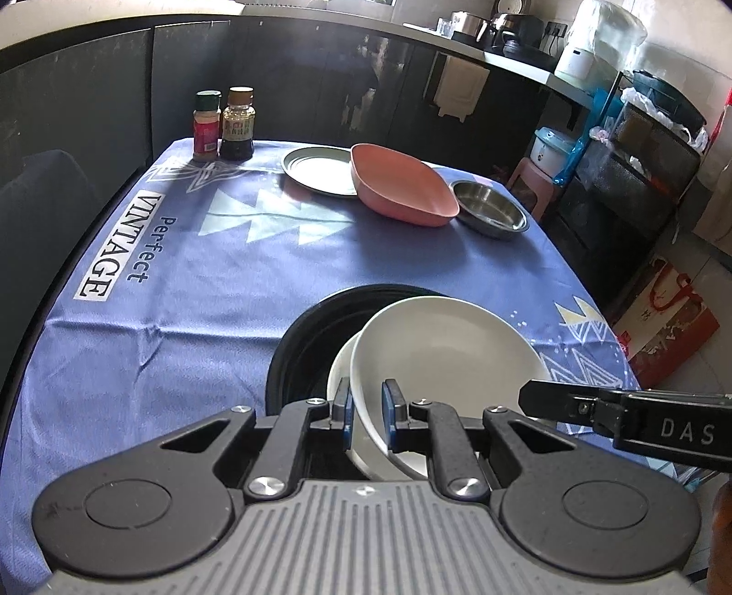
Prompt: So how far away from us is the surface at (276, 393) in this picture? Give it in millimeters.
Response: 163

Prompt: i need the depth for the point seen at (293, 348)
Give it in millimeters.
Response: 184

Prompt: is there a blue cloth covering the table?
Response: Yes, a blue printed cloth covers the table.

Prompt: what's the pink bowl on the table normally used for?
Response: holding or serving food

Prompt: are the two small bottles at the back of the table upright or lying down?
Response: upright

